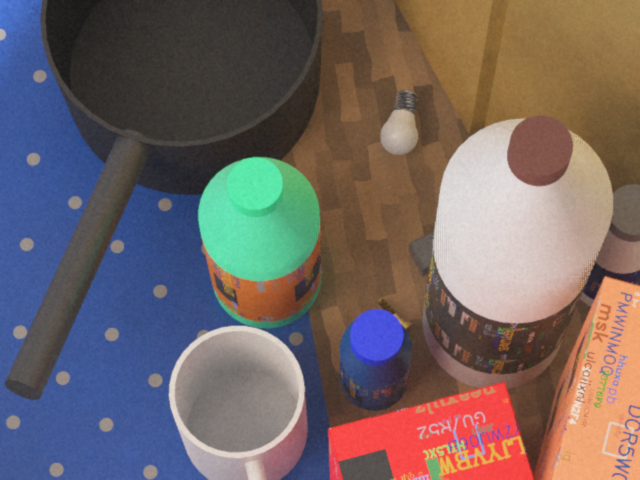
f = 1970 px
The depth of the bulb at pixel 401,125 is 1.24 meters.
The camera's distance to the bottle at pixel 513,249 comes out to 0.97 meters.
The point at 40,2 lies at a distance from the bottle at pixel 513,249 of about 0.45 meters.
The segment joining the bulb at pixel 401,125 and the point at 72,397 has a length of 0.27 meters.
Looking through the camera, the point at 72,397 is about 1.21 meters away.
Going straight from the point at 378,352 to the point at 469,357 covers 0.07 meters.
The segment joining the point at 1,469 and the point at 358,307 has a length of 0.24 meters.
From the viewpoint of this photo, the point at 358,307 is 1.22 meters away.
